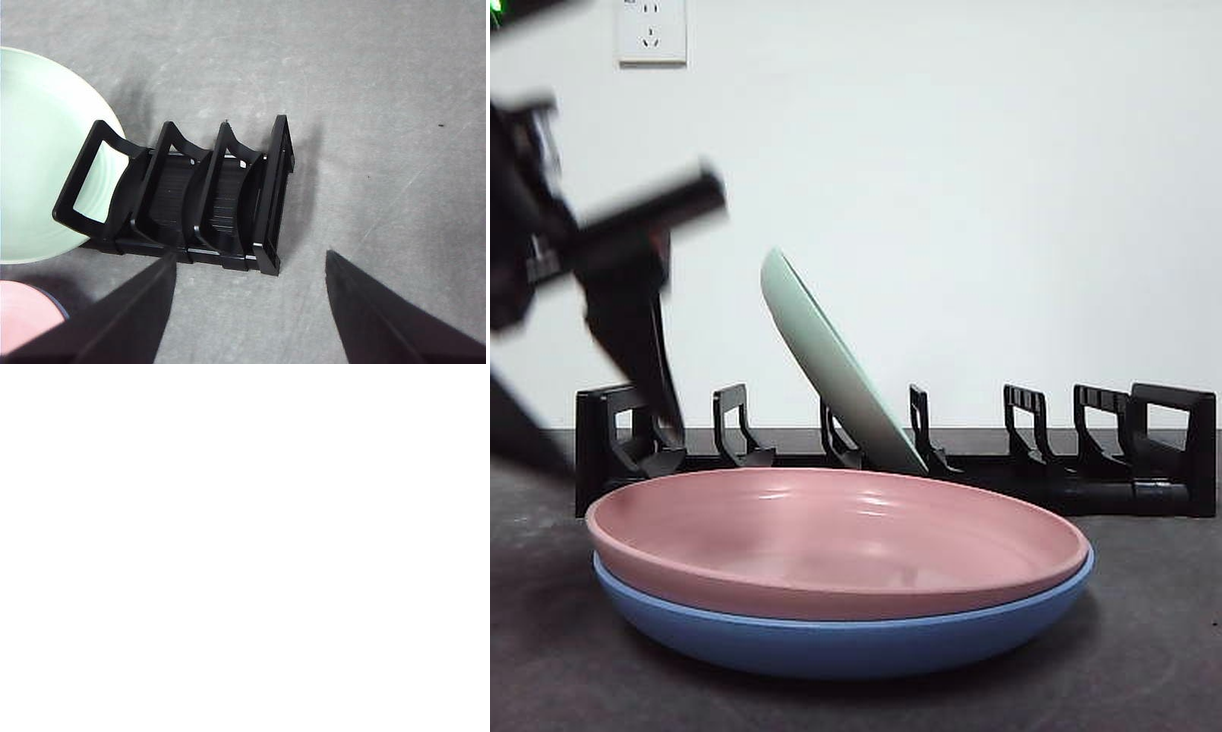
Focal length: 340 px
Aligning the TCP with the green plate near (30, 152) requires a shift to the left.
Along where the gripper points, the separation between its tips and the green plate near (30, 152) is 237 mm.
